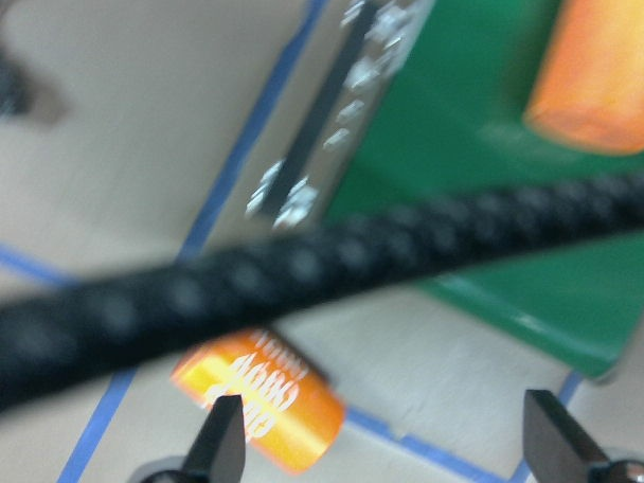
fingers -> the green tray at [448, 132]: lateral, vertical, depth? 3.3 centimetres to the right; 9.3 centimetres up; 6.1 centimetres forward
